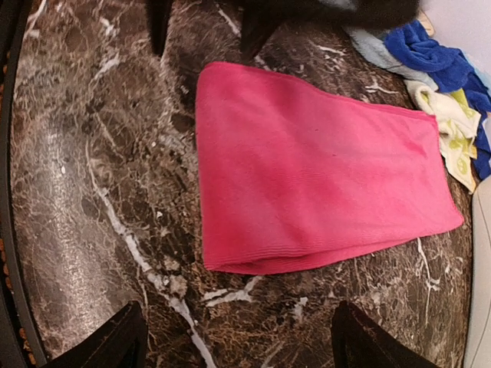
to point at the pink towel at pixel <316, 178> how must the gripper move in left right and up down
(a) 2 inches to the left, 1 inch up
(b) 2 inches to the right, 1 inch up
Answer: b
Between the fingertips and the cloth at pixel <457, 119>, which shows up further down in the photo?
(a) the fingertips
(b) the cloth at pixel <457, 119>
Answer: a
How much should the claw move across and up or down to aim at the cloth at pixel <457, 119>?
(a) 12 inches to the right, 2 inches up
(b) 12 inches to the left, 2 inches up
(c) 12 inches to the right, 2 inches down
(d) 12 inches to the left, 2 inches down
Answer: a
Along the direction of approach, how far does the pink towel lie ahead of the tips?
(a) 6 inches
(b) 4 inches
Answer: b
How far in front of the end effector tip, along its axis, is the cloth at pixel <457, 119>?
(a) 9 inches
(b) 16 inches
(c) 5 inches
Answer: a
